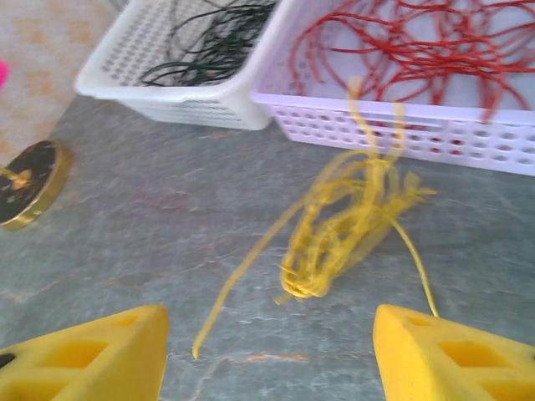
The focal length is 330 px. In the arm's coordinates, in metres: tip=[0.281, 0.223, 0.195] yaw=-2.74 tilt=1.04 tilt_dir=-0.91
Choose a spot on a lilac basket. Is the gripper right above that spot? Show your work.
Lilac basket: at (445, 134)
Spot straight below the gripper: (370, 361)
Offset right in the image ≈ 0.083 m
Offset up in the image ≈ 0.143 m
Image right, in the arm's axes = (cos(yaw), sin(yaw)) = (cos(-2.74), sin(-2.74)) = (-0.920, -0.391)
Image up, in the arm's axes = (-sin(yaw), cos(yaw)) = (0.391, -0.920)
Move = offset right · image right + offset up · image up = 0.083 · (-0.920, -0.391) + 0.143 · (0.391, -0.920) = (-0.020, -0.164) m
New position = tip + move = (0.281, 0.223) + (-0.020, -0.164) = (0.261, 0.059) m
Length of the move = √((-0.020)² + (-0.164)²) = 0.165 m
Lined up (within 0.02 m)? 0.165 ≥ 0.02, so no
